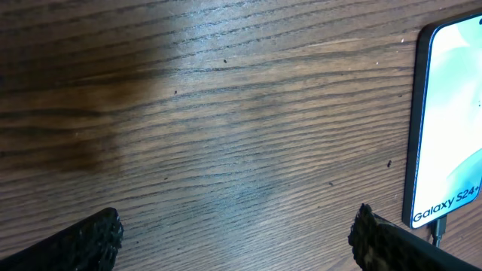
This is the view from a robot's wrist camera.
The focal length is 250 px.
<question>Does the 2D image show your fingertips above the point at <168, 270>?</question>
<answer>yes</answer>
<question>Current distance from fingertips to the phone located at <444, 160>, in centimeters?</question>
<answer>17.1</answer>
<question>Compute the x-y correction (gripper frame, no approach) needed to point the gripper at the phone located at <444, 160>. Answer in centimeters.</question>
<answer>right: 14.9, then down: 2.2</answer>
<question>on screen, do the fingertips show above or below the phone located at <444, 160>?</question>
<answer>below</answer>
